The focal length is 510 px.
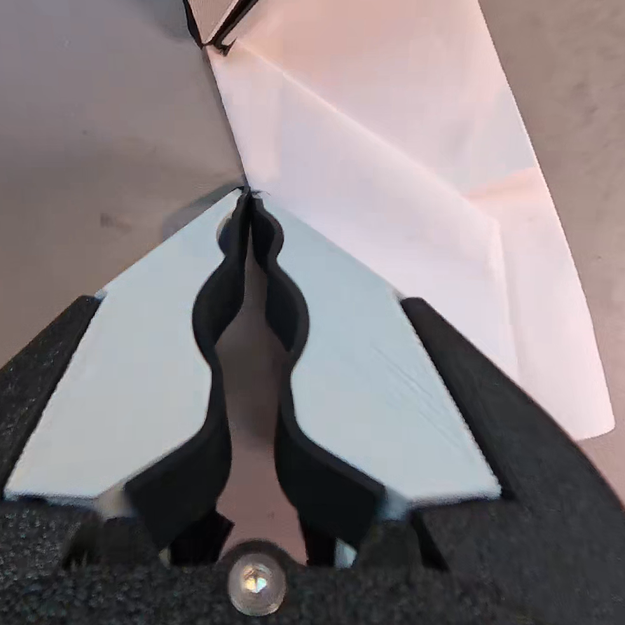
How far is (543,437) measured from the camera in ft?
0.256

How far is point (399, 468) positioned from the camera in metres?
0.072

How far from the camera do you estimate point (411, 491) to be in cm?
6.9

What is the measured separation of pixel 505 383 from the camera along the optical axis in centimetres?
8.6

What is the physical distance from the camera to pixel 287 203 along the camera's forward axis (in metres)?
0.149

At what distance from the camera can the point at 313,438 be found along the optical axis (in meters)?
0.074

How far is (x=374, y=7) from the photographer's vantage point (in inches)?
5.40

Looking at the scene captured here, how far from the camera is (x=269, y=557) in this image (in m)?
0.062

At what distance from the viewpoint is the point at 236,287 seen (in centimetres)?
11.2
